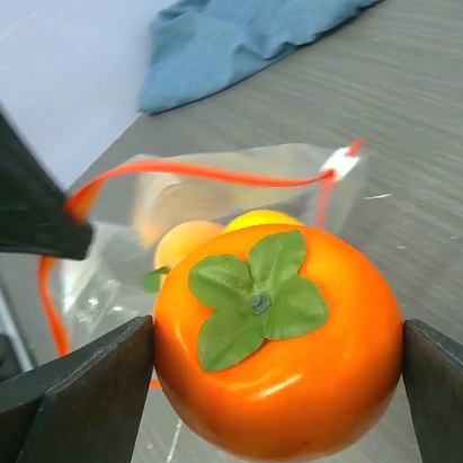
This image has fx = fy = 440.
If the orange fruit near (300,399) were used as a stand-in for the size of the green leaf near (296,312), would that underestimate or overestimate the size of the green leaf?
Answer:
Overestimate
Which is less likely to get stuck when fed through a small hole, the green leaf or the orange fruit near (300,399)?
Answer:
The green leaf
